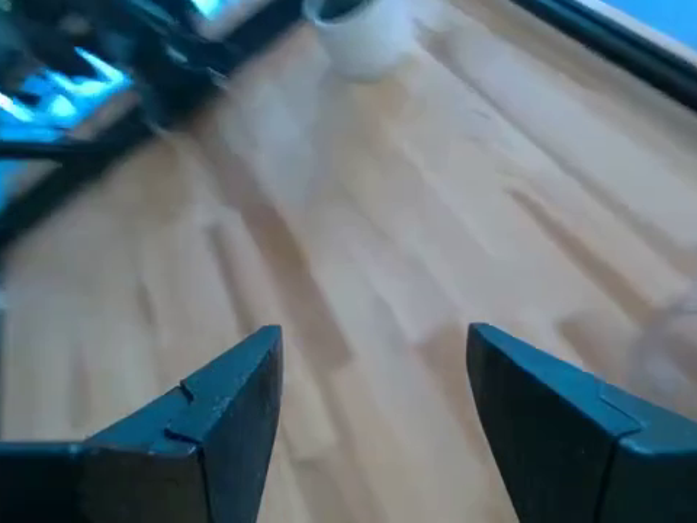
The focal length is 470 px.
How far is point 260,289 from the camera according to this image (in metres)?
0.455

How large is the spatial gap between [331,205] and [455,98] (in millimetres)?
160

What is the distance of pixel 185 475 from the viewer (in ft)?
0.170

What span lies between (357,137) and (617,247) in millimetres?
267

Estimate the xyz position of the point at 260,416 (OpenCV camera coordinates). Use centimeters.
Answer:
(-1.6, 2.7, 8.3)

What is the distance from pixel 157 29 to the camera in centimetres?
56.7

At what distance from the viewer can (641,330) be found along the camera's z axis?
312 millimetres

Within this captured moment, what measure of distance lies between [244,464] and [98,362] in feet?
1.644

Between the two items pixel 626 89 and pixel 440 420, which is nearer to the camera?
pixel 440 420

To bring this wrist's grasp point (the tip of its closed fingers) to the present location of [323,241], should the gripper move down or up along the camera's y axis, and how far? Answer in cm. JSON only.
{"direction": "up", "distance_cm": 3.7}

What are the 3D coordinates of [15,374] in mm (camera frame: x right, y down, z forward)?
(-399, 134, 546)

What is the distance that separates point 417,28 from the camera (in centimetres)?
53.2

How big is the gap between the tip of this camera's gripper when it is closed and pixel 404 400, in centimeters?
26.1

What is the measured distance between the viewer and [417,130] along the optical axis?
46.5 cm

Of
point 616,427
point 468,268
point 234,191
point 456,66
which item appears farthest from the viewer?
point 234,191

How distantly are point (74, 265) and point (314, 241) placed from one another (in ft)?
1.147

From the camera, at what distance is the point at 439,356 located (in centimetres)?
35.8

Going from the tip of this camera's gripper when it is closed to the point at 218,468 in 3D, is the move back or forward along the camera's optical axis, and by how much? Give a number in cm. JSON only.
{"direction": "back", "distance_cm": 4.6}

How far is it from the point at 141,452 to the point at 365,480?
330 mm

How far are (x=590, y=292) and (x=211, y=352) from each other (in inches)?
12.88

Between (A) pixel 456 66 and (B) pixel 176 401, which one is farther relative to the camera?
(A) pixel 456 66

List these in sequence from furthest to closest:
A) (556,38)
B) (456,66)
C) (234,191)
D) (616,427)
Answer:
(234,191) → (456,66) → (556,38) → (616,427)

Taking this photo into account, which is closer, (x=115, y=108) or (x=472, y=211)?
(x=472, y=211)

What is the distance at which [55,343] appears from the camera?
54.1cm

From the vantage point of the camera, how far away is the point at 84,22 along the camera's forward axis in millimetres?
428

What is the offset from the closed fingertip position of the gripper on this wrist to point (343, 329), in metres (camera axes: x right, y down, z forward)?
(-0.012, 0.039, 0.291)

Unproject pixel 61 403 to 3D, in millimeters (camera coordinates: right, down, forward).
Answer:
(-309, 152, 493)
